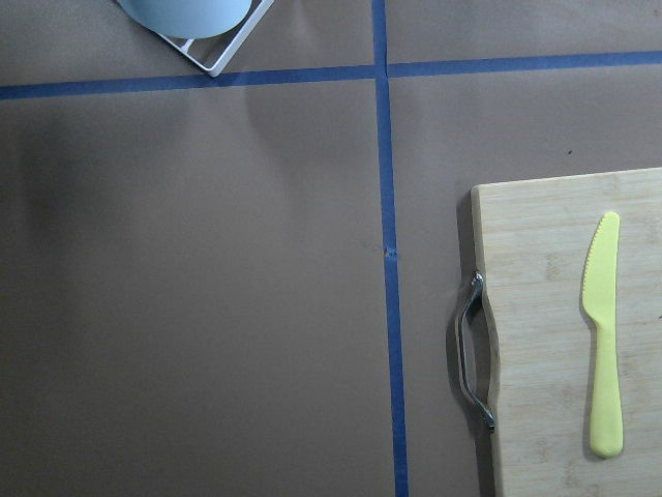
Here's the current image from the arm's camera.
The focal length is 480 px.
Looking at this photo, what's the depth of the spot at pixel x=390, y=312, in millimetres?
The spot at pixel x=390, y=312 sits about 361 mm away.
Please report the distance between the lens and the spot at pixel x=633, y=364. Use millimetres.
The camera is 348 mm from the spot at pixel x=633, y=364.
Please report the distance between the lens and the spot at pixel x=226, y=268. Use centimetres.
About 36.0 cm.
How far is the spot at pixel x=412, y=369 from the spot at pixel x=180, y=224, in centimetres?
Close to 20.4 cm.
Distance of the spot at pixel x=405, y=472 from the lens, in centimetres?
That's 36.2 cm.
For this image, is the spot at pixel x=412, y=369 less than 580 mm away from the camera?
Yes.
